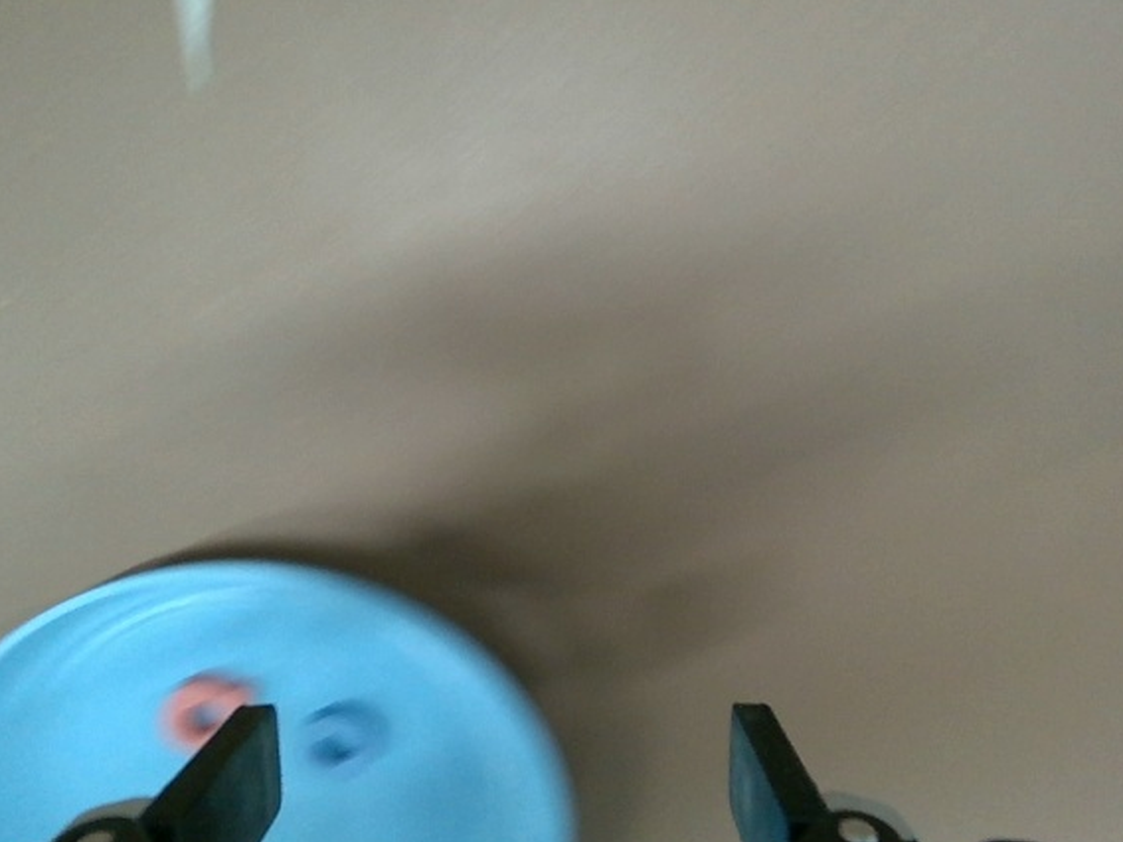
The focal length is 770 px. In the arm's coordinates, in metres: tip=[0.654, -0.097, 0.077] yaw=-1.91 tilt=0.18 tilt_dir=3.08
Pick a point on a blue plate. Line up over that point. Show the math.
Blue plate: at (424, 783)
Where the gripper would land: (509, 554)
Gap right in the image ≈ -0.032 m
Gap up in the image ≈ -0.076 m
Image right, in the arm's axes = (cos(yaw), sin(yaw)) = (cos(-1.91), sin(-1.91)) = (-0.333, -0.943)
Image up, in the arm's axes = (-sin(yaw), cos(yaw)) = (0.943, -0.333)
Move = gap right × image right + gap up × image up = -0.032 × (-0.333, -0.943) + (-0.076) × (0.943, -0.333) = (-0.061, 0.055) m
Goal = tip + move = (0.654, -0.097) + (-0.061, 0.055) = (0.593, -0.042) m
Length of the move = √((-0.061)² + 0.055²) = 0.082 m
Lined up before the move (within 0.02 m)? 0.082 ≥ 0.02, so no
